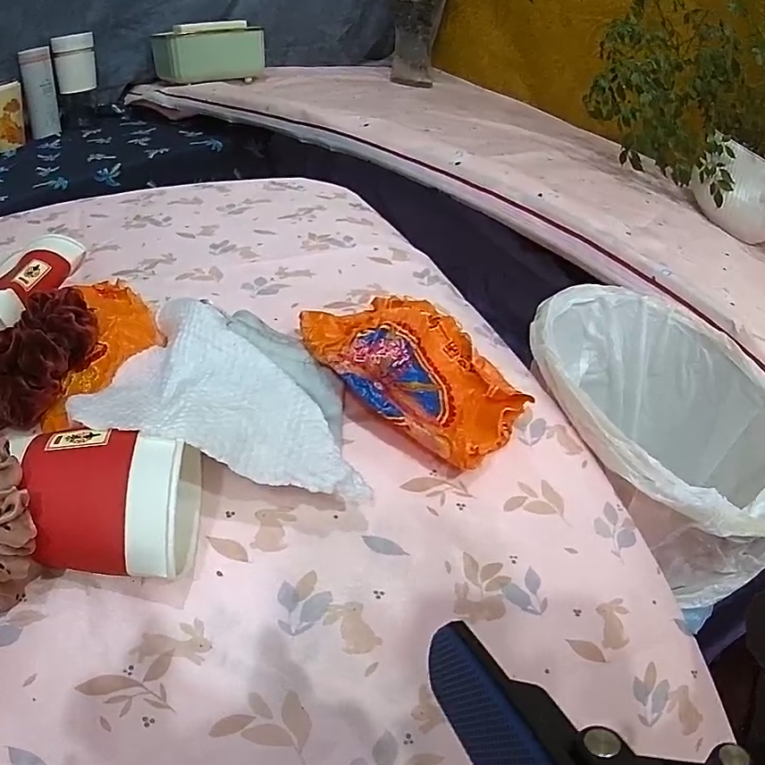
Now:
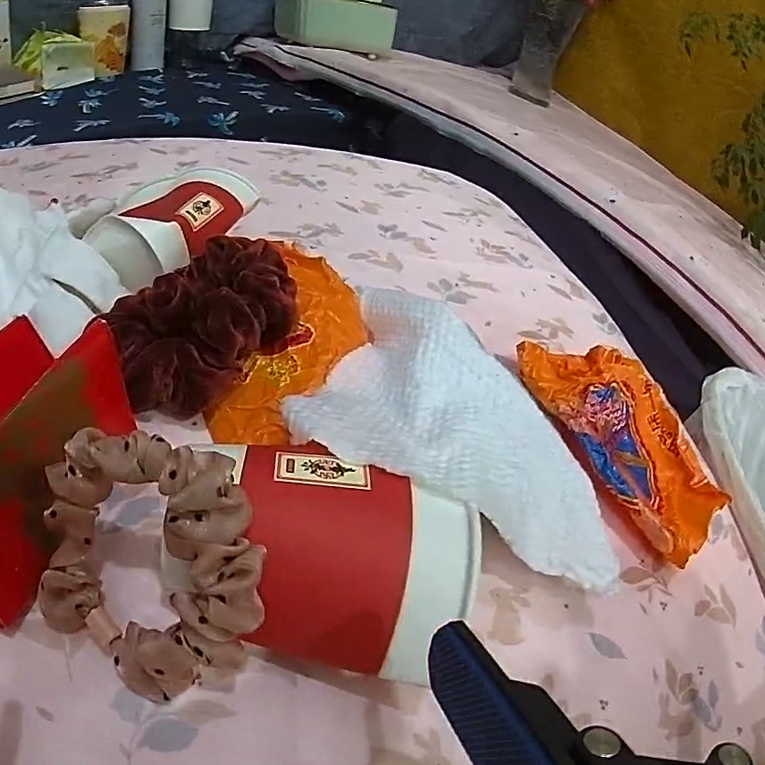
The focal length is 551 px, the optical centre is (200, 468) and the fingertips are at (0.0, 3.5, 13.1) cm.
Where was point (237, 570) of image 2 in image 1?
[8, 506]
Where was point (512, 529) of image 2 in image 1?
[229, 454]
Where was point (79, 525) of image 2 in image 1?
out of view
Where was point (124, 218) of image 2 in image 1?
out of view
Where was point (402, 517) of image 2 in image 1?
[125, 457]
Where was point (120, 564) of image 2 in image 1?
out of view
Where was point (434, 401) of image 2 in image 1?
[182, 376]
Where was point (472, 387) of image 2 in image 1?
[214, 358]
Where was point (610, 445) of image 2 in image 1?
[388, 378]
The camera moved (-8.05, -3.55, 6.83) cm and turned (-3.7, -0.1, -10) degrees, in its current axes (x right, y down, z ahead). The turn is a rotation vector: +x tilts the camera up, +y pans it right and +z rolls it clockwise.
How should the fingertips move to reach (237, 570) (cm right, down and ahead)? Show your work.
Same point in image 1: (8, 506)
Lens distortion: small
With the camera's turn undone = (8, 506) rotated by (3.7, 0.1, 10) degrees = (9, 437)
Disparity in x = 9 - 237 = -228 px
Pixels from centre = 9 - 200 = -191 px
Depth = (focal length × move right - pixels from centre × move ahead) / disparity = (551 × (-8.05) - (-191) × 6.83) / (-228) = (-4435.55 - (-1304.53)) / (-228) = -3131.02 / (-228) = 13.7 cm
Right of the camera = (x - centre x) × depth / focal length = (237 - 200) × 13.7 / 551 = 0.9 cm
Down from the camera = (y - centre y) × depth / focal length = (570 - 468) × 13.7 / 551 = 2.5 cm
From the fingertips = (right, down, depth) - fingertips = (0.9, 2.5, 13.7) - (0.0, 3.5, 13.1) = (0.9, -1.0, 0.6) cm
Is that point where the fingertips would close? maybe
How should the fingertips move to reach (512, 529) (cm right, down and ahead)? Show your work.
Same point in image 1: (229, 454)
Lens distortion: too large to triangulate
Depth ≈ 14.7 cm
Right of the camera ≈ 9.5 cm
Down from the camera ≈ 1.9 cm
From the fingertips = (right, down, depth) - fingertips = (9.5, 1.9, 14.7) - (0.0, 3.5, 13.1) = (9.5, -1.6, 1.6) cm
Is that point where the fingertips would close? no
